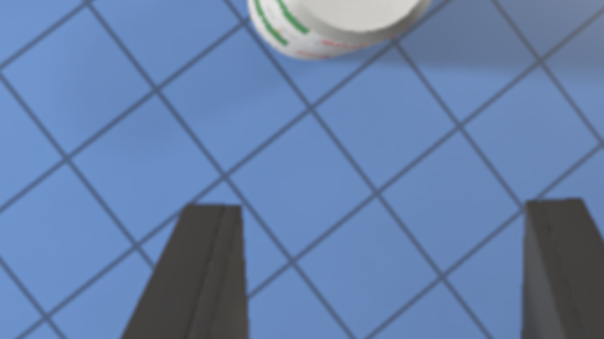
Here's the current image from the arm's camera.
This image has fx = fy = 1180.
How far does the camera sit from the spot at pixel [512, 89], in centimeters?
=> Its depth is about 49.8 cm.
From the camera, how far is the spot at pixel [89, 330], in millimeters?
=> 485 mm or so.
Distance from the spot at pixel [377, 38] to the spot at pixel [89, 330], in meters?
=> Close to 0.197 m.
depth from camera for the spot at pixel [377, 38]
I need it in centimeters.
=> 35.9 cm from the camera.
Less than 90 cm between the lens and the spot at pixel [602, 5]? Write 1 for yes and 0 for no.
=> 1
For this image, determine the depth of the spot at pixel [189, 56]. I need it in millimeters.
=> Depth: 483 mm.
